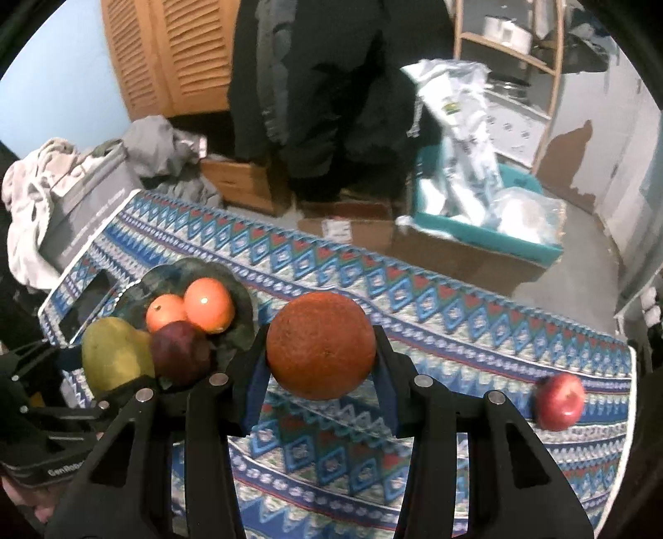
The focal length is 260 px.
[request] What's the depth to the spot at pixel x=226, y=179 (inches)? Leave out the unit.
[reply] 34.3
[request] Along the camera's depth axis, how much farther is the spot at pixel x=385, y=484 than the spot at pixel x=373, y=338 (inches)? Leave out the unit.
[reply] 3.4
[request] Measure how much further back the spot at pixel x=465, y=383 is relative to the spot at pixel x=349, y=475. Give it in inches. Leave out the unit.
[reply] 2.0
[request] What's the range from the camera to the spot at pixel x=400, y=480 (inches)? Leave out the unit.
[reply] 7.1
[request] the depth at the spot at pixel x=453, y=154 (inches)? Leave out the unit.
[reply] 16.2
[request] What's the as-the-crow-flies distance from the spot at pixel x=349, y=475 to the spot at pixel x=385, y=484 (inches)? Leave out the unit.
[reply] 1.6
